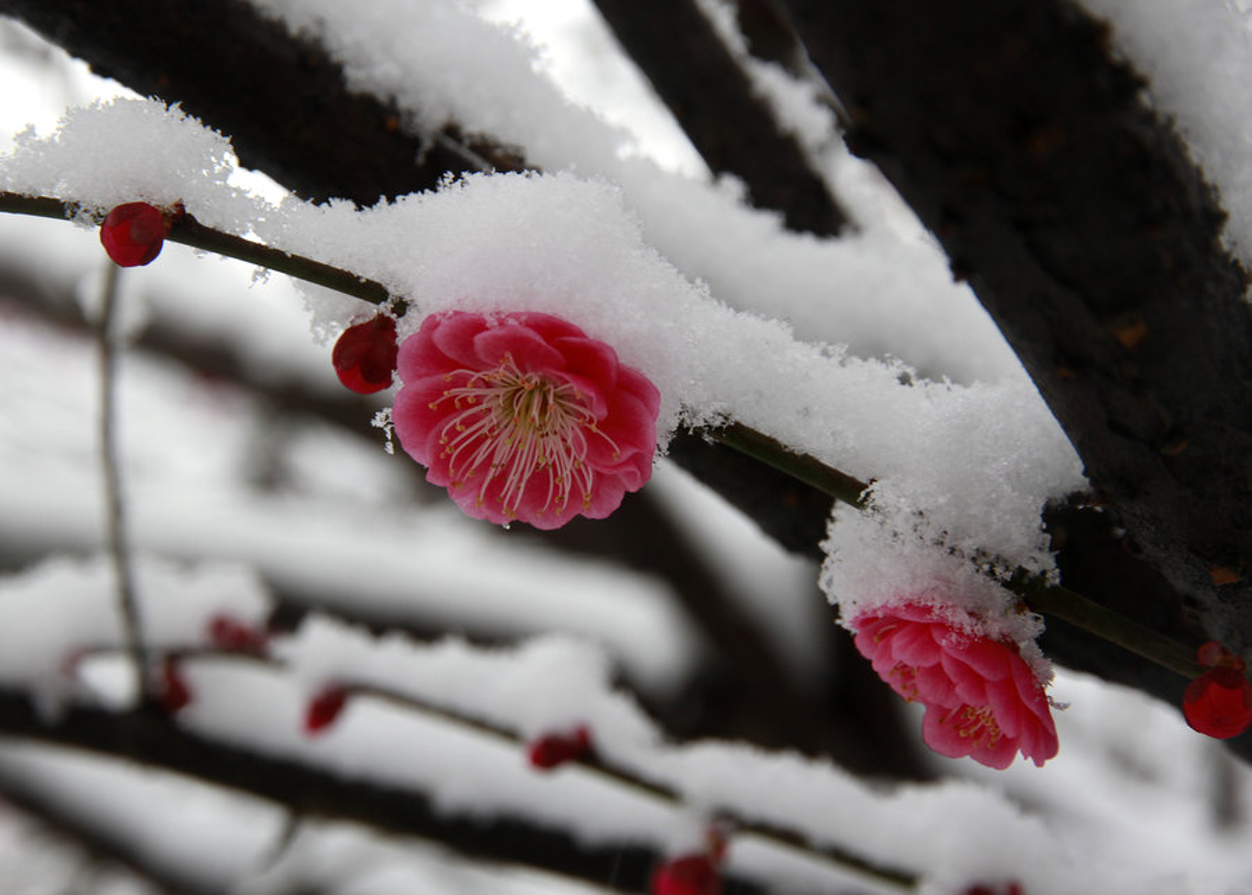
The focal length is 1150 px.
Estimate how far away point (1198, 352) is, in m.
0.083
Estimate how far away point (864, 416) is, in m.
0.106
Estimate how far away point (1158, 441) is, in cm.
8.7
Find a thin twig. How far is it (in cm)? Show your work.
Location: (117, 487)
Edges: (109, 262), (142, 700)
Apparent size = √((142 − 109)² + (700 − 262)²) = 439 px
True size ≈ 6.0 cm
Distance = focal length × true size ÷ apparent size = 1150 × 6.0 ÷ 439 = 15.7 cm
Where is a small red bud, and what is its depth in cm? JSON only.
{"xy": [366, 355], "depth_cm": 9.9}
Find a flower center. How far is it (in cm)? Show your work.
Location: (518, 434)
Edges: (440, 397), (593, 473)
Apparent size = √((593 − 440)² + (473 − 397)²) = 171 px
True size ≈ 1.7 cm
Distance = focal length × true size ÷ apparent size = 1150 × 1.7 ÷ 171 = 11.4 cm
